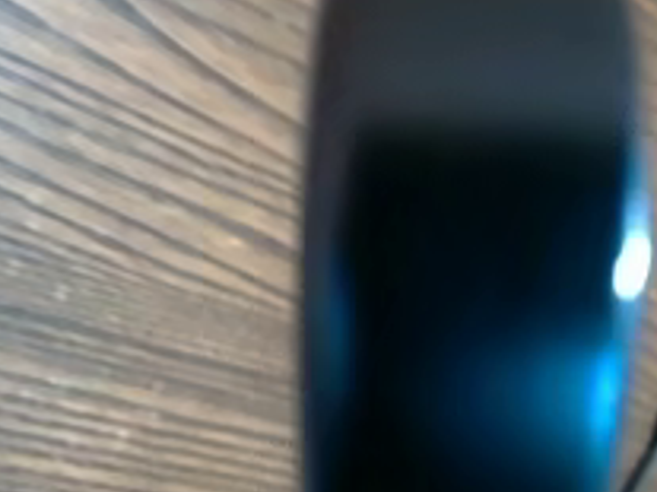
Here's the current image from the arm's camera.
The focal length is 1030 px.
Estimate the camera's range to the spot at pixel (233, 90). (in millimetres)
The spot at pixel (233, 90) sits about 258 mm away.

distance camera the spot at pixel (17, 306)
(in millimetres)
Looks like 224 mm.

The spot at pixel (163, 334) — depth? (in millimetres)
Estimated at 250 mm.

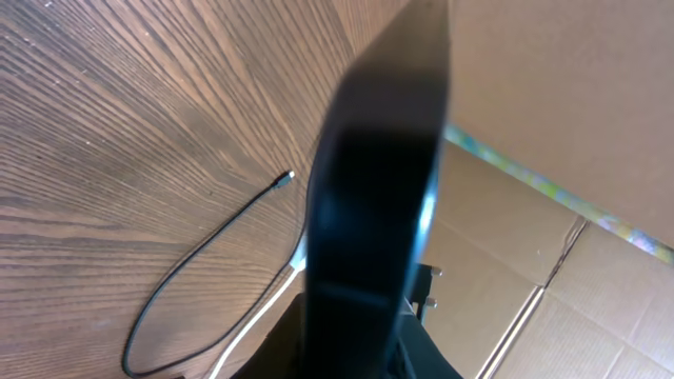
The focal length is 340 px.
Estimate the camera's range to the spot at pixel (205, 23). (in millimetres)
The spot at pixel (205, 23) sits about 232 mm away.

distance camera the spot at pixel (653, 341)
(in millimetres)
Looks like 754 mm.

The spot at pixel (142, 343) — depth? (in millimetres)
Estimated at 383 mm.

